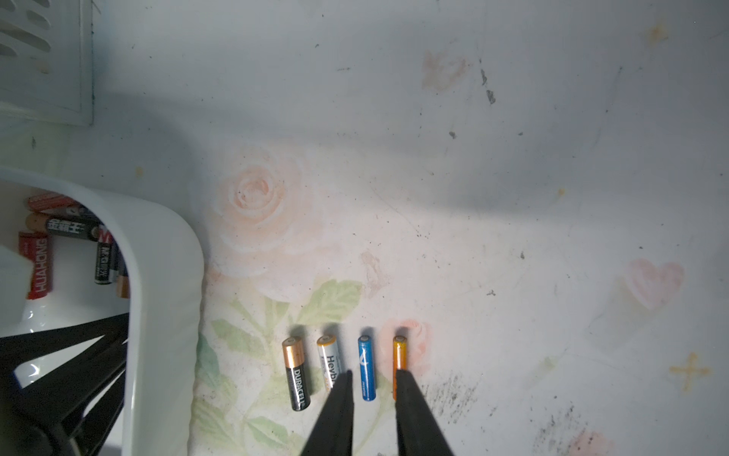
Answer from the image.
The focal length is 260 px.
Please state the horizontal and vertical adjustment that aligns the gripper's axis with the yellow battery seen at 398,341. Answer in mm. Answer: 23 mm to the right / 59 mm down.
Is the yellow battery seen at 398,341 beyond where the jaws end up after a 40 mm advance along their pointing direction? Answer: Yes.
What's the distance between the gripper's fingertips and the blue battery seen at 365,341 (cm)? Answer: 9.2 cm.
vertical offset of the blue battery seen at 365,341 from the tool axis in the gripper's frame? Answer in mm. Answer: 59 mm down.
